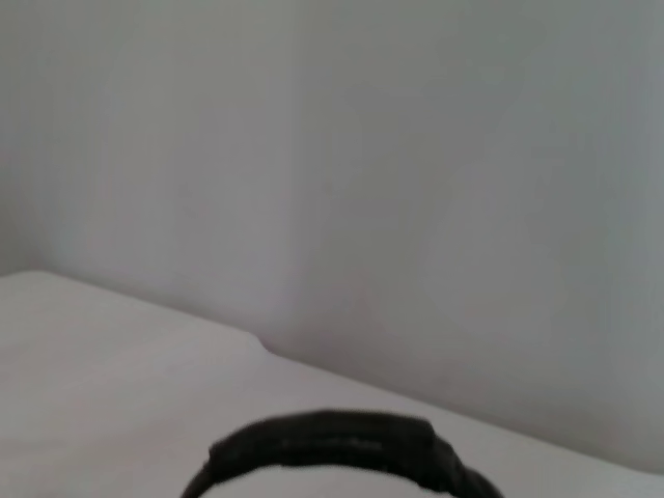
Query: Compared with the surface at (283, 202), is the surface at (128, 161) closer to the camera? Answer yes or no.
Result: No
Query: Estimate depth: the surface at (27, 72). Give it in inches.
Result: 29.7 inches
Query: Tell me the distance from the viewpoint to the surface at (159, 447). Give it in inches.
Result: 17.0 inches
